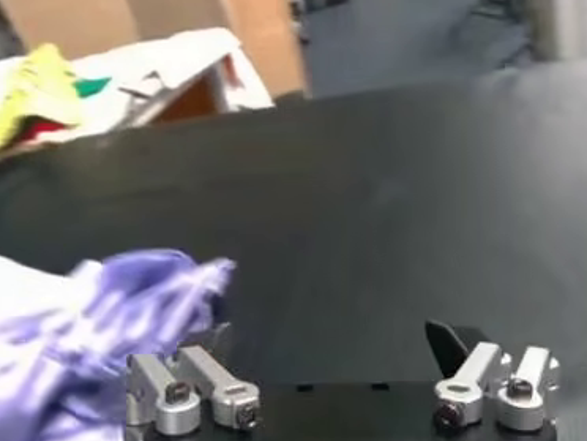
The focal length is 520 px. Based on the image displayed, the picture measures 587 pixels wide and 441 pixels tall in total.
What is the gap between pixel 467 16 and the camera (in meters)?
3.350

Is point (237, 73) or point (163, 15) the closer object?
point (237, 73)

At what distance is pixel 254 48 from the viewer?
2.689 meters

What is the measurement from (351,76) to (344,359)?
2.975 m

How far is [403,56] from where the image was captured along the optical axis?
313.0cm

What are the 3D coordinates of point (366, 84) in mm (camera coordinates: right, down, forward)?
(419, -772, 2929)

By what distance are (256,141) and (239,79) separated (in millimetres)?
772

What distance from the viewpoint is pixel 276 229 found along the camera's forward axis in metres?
0.441

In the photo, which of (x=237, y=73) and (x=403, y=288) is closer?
(x=403, y=288)

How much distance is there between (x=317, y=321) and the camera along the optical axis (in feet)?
1.103

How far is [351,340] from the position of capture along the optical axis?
1.033ft

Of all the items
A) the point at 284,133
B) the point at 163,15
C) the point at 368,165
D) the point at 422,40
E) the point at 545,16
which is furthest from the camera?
the point at 422,40

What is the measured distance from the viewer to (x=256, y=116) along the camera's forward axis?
0.670 m

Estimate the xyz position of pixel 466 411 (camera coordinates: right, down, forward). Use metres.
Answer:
(0.048, 0.053, 0.143)

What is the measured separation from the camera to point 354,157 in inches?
19.87

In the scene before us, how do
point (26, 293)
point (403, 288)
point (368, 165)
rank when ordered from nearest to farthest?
point (403, 288) < point (26, 293) < point (368, 165)

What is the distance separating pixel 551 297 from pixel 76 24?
250.6 centimetres

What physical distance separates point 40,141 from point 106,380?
64.7cm

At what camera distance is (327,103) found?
2.082 feet

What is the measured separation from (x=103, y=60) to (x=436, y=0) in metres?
3.335

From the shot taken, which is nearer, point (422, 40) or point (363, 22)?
point (422, 40)

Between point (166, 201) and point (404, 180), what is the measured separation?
25.3 cm

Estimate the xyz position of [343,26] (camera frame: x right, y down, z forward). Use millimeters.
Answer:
(401, -1559, 4126)
